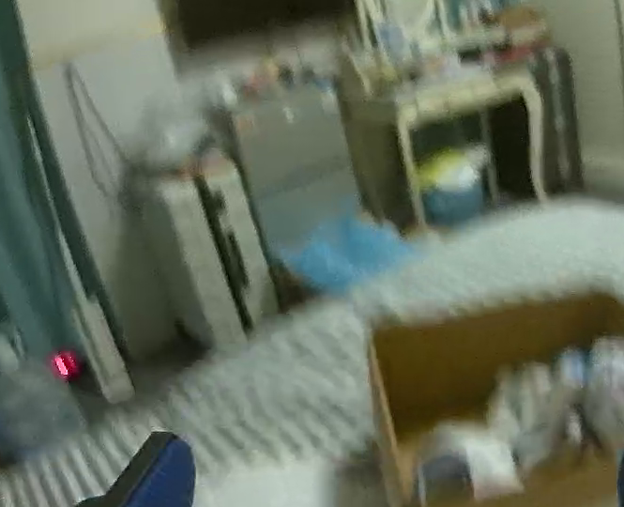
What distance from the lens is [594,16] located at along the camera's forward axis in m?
2.208

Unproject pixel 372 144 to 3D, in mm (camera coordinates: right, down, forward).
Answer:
(224, -413, 2154)

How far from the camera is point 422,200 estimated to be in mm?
2161

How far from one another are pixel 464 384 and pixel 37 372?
4.389ft

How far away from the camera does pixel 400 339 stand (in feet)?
1.417

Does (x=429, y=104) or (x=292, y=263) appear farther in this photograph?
(x=429, y=104)

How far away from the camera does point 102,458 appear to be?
50.8cm

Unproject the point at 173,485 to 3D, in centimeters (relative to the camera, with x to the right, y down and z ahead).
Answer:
(-2.7, 4.3, 10.2)

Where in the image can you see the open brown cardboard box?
[399,433]

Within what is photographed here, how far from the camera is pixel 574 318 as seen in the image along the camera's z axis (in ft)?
1.436

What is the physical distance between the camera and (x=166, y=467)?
100mm

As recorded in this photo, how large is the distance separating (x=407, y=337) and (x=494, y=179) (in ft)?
7.558

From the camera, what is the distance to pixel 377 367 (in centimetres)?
43.7

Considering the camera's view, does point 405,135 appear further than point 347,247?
Yes

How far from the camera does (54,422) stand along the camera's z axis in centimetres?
143.6

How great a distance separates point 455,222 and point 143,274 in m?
1.184

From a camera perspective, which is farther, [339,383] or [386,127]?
[386,127]

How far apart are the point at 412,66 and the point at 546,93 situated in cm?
63.4
